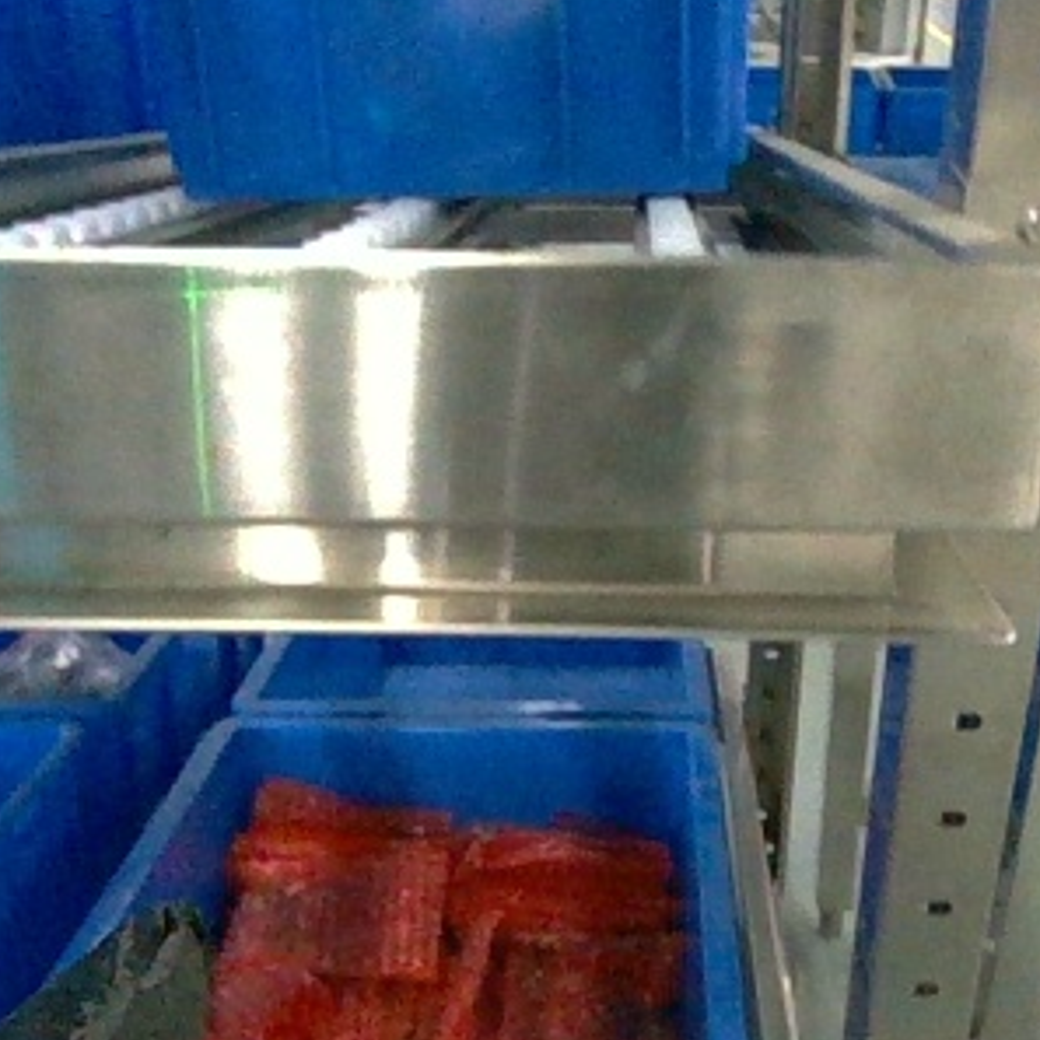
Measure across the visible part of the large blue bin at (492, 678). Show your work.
Actual span ≈ 34.5 cm
Endpoints: (250, 675), (709, 682)
Span in pixels = √((709 - 250)² + (682 - 675)²) = 459 px
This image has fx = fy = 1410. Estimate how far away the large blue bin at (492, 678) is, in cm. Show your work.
Depth = focal length × actual span / span in pixels = 1410 × 34.5 / 459 = 106.0 cm
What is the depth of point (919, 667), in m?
0.56
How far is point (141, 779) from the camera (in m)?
1.07
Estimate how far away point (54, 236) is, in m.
0.63
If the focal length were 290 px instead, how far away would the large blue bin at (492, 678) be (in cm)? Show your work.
Depth = focal length × actual span / span in pixels = 290 × 34.5 / 459 = 21.8 cm
